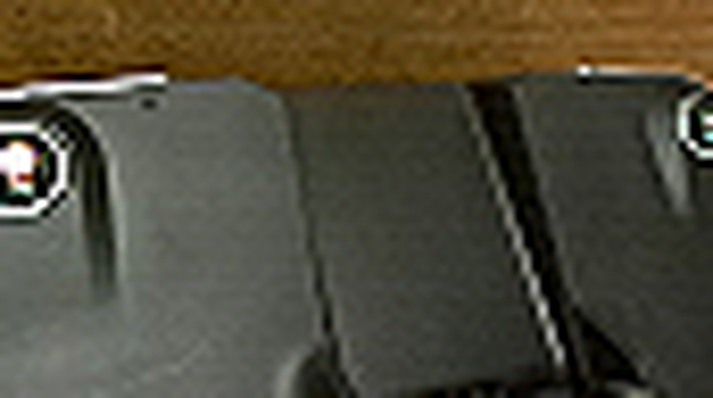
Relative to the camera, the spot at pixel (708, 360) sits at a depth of 593 mm.
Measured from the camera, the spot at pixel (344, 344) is 512 mm away.
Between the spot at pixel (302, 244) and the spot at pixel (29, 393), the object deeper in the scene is the spot at pixel (302, 244).
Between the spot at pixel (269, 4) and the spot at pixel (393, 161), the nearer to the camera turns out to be the spot at pixel (393, 161).
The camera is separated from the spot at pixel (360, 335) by 517 mm.
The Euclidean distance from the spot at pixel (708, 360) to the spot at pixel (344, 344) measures 294 mm.
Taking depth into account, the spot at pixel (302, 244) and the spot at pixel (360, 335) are 79 mm apart.
